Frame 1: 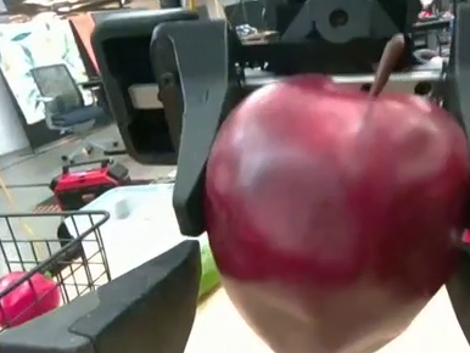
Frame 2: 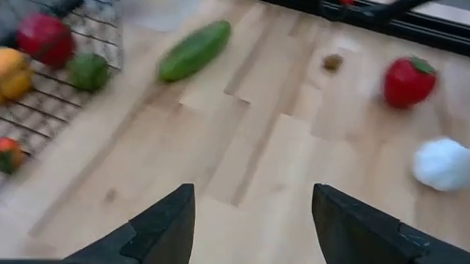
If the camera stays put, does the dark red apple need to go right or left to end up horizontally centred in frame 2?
Right

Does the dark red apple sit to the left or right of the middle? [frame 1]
Right

